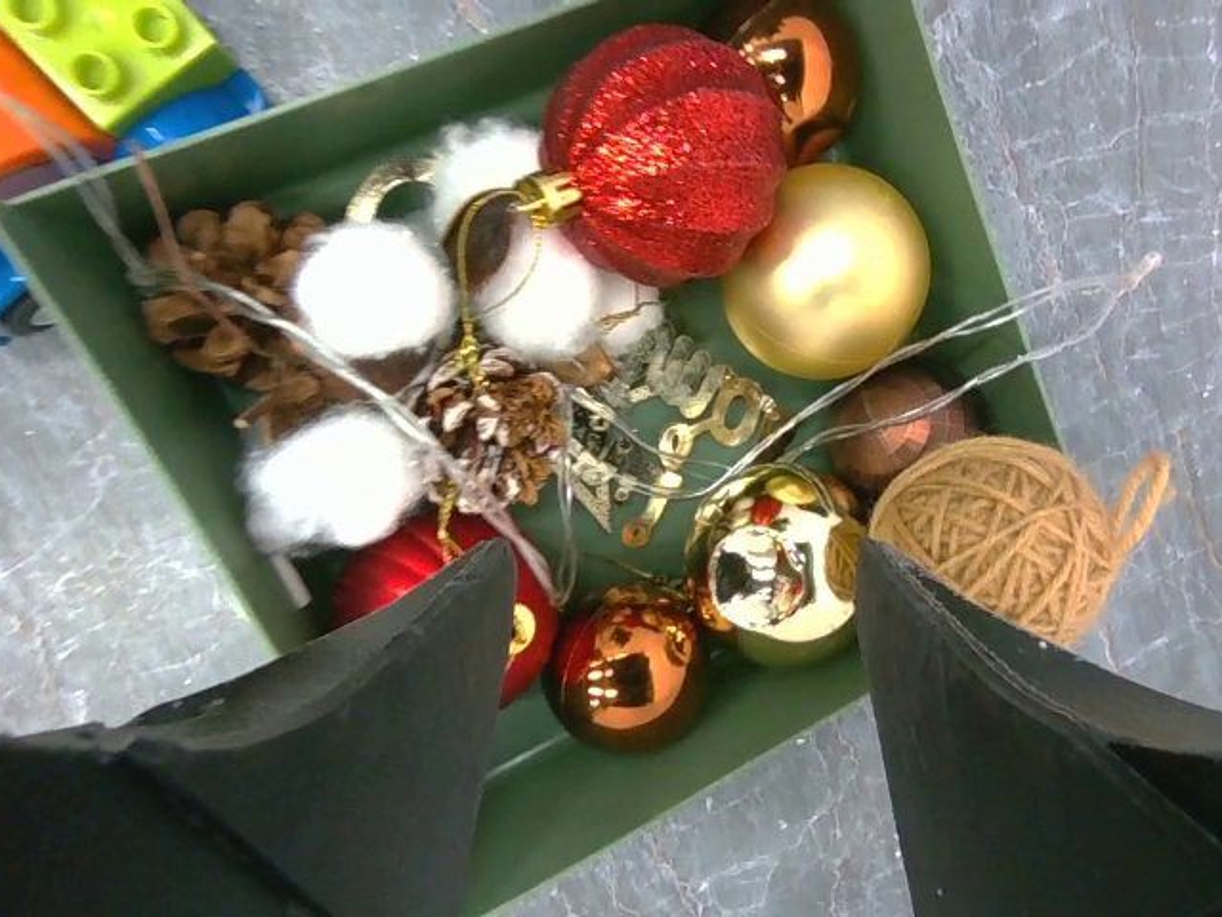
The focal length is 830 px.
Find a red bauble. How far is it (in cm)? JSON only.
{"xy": [663, 144], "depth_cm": 16.8}
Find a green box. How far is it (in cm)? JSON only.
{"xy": [568, 801], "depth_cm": 22.5}
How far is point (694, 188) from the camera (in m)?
0.172
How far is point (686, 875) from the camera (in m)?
0.276
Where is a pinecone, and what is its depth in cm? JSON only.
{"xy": [495, 425], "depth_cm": 19.7}
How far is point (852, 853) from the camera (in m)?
0.290
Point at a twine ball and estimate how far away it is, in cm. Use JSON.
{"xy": [995, 514], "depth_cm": 18.1}
